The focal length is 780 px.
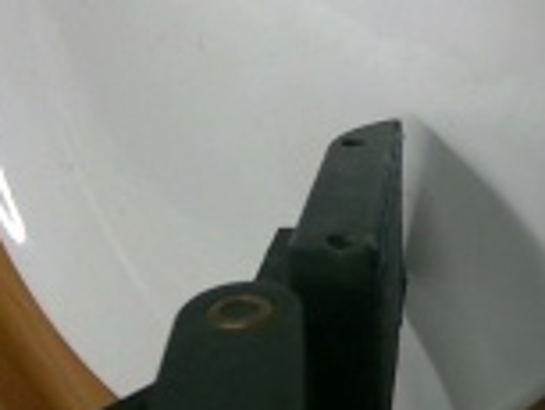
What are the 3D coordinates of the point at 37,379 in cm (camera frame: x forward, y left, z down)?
(18.2, 4.8, 3.6)

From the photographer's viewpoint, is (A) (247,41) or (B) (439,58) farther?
(A) (247,41)

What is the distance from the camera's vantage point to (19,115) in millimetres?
183

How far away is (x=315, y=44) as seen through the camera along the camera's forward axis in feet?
0.402

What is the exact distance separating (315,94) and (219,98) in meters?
0.026

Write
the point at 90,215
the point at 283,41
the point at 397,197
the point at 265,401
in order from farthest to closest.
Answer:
the point at 90,215, the point at 283,41, the point at 397,197, the point at 265,401

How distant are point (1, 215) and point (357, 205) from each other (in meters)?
0.124

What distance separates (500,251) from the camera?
0.088m

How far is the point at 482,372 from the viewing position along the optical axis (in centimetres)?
8.7

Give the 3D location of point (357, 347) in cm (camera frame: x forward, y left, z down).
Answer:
(7.2, -0.8, 1.3)

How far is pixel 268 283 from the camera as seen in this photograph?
0.076 m

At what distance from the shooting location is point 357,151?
92 mm

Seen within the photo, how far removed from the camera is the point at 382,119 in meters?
0.110

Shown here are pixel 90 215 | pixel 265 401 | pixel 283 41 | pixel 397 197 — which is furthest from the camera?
pixel 90 215

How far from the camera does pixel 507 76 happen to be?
9.0 cm

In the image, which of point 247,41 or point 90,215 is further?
point 90,215

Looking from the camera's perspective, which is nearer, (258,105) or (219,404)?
(219,404)

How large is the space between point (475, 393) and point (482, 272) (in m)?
0.014

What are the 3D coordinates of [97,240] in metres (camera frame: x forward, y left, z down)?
(0.167, 0.033, 0.007)

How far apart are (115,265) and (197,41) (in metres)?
0.046

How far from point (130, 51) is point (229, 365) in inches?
4.40

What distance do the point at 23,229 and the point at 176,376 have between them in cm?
12.4

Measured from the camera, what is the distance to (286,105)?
129 mm
